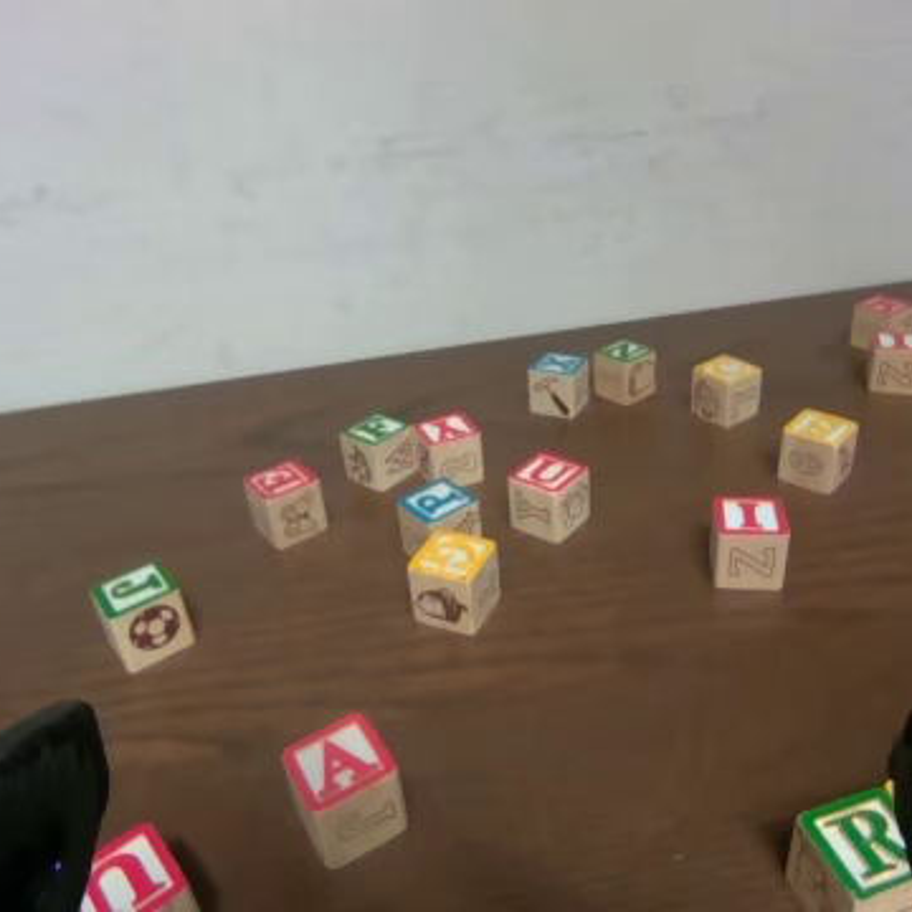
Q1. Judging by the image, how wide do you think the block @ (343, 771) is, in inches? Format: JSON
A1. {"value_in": 1.3}

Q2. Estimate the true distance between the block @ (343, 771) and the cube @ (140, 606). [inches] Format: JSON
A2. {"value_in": 5.2}

